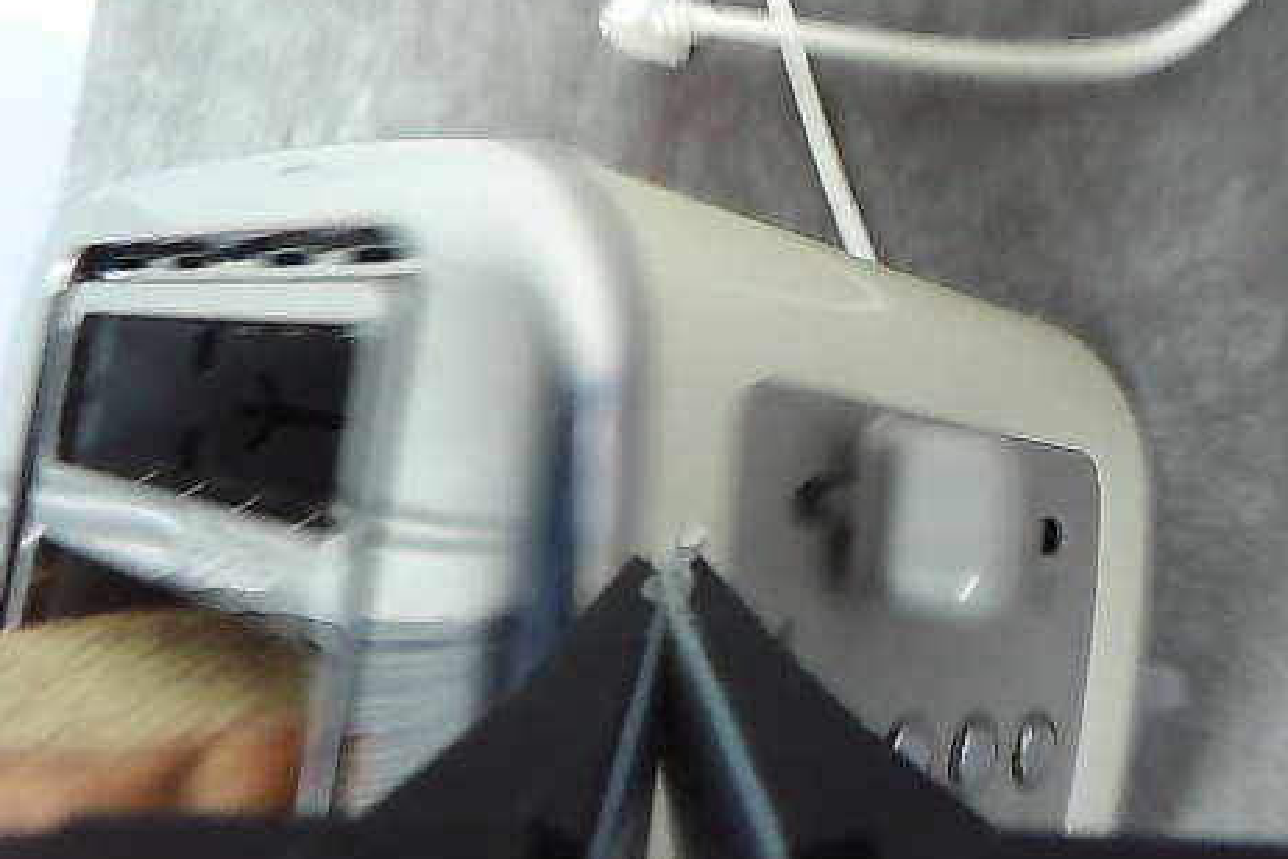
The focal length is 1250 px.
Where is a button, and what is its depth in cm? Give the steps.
Position in the image: (1035, 748)
Edge pixels: (1026, 787), (1044, 714)
Size in the image = sqrt((1044 - 1026)^2 + (787 - 714)^2) = 75 px
Actual size ≈ 1.4 cm
Distance = focal length * actual size / size in the image = 1250 * 1.4 / 75 = 23.3 cm
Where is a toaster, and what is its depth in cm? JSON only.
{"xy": [372, 400], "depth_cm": 20.4}
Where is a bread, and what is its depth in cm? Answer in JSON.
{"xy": [149, 707], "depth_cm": 21.8}
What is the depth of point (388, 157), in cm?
21.2
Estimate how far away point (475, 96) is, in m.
0.548
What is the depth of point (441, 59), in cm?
57.1
